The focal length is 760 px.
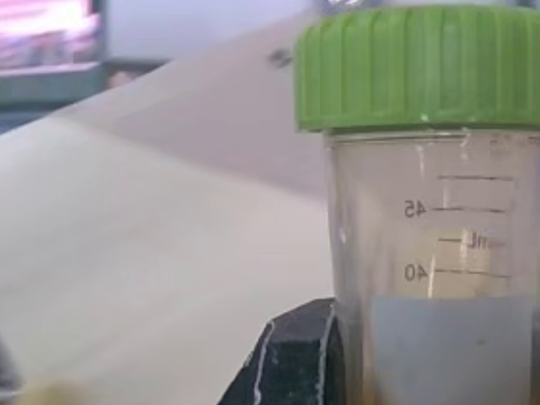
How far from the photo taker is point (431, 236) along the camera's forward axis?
0.077 meters

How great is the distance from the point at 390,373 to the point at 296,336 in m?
0.011

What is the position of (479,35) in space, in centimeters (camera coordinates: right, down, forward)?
(2.0, -1.6, 7.2)

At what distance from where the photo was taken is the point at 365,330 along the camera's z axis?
0.082 meters

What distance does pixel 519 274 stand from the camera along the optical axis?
7.8 cm

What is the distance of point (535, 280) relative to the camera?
0.080 m

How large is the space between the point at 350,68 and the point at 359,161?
1.0 cm

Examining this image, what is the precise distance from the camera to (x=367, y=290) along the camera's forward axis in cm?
8.2

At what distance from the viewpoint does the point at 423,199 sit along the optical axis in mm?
77

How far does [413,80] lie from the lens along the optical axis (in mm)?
73

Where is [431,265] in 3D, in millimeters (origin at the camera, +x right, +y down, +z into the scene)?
(17, 6, 77)

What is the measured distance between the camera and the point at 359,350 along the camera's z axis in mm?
83

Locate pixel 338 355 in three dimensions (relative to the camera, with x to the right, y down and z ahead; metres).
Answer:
(0.008, 0.017, 0.084)

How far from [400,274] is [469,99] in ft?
0.064

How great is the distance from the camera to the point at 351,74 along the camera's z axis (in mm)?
77
